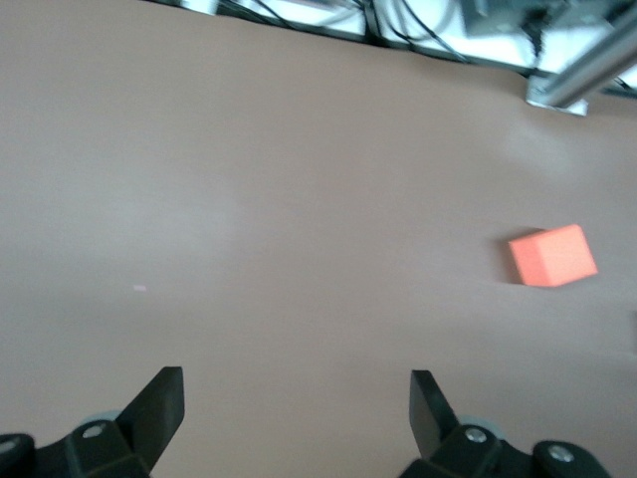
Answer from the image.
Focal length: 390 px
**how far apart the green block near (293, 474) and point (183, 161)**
I'd need a view that shows the green block, and this one doesn't.

